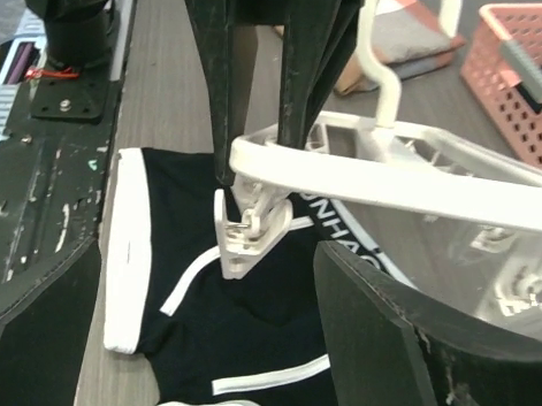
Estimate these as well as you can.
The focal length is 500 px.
**Question:** how far away is point 159,249 from the camera in this shot
No need to be exact. Tell me briefly.
**Answer:** About 384 millimetres from the camera.

**Question:** How far back from point 75,319 is point 128,288 along the optical axis? No need to be exact. Tell me briefly.
**Answer:** By about 232 millimetres.

**Question:** Could you check if point 350,51 is closer to the camera than 100 millimetres? Yes or no?
**Answer:** no

**Question:** Is it point 319,229 or point 226,110 that's closer to the camera? Tell me briefly.
**Answer:** Point 226,110 is the nearer one.

**Question:** Need depth of point 79,293 from the camera. No need to be exact. Tell me briefly.
**Answer:** I'd say 127 millimetres.

**Question:** How long would a straight line from point 226,110 to point 75,319 be? No need to be exact. Tell me briefly.
**Answer:** Looks like 97 millimetres.

